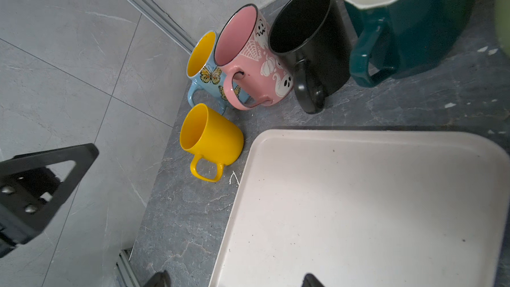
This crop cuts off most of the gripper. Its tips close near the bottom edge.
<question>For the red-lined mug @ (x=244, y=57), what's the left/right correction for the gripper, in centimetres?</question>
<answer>1.9 centimetres right</answer>
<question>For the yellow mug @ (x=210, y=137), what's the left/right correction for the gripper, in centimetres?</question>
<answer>3.4 centimetres left</answer>
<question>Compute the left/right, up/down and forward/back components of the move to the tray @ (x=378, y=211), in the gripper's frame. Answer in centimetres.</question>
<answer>15.4 centimetres right, 3.8 centimetres down and 9.9 centimetres forward</answer>
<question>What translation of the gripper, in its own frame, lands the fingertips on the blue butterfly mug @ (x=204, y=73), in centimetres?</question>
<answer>4.5 centimetres left, 8.0 centimetres up and 30.8 centimetres forward</answer>
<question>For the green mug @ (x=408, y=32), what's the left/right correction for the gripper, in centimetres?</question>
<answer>14.7 centimetres right</answer>
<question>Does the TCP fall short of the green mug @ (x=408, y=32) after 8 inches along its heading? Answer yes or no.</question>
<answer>no</answer>
